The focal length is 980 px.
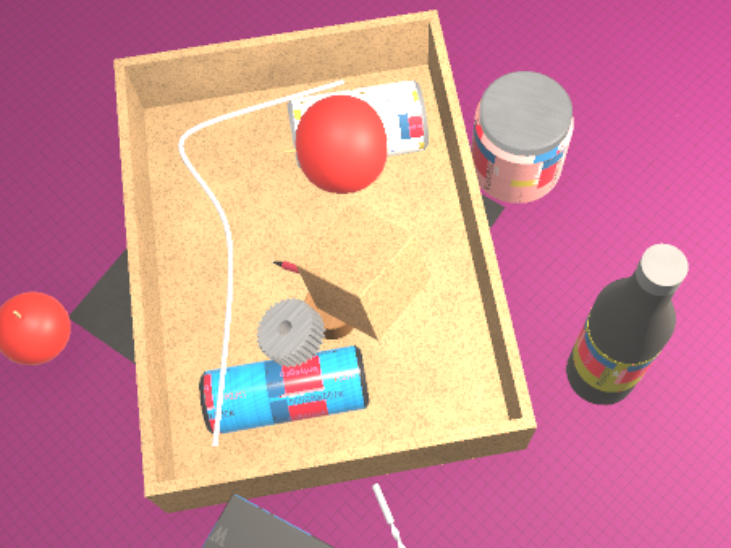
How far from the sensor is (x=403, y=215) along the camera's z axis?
903 millimetres

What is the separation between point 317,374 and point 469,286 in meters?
0.169

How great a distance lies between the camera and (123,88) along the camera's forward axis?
88.4cm

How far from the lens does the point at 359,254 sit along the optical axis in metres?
0.768

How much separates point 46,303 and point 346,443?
27.9cm

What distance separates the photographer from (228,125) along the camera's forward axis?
0.949 m

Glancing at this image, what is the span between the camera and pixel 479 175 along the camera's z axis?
2.924 feet

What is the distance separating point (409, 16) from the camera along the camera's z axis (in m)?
0.902

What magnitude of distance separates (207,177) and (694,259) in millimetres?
455

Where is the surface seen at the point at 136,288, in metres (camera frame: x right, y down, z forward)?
(-0.187, 0.012, 0.807)

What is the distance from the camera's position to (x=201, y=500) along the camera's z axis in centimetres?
78.5

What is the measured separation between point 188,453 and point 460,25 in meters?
0.498

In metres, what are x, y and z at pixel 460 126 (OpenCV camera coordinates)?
(0.083, -0.129, 0.854)

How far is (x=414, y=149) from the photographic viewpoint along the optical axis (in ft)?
2.942

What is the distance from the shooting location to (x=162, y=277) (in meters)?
0.889

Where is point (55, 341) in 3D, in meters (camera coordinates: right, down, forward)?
(-0.260, 0.057, 0.830)
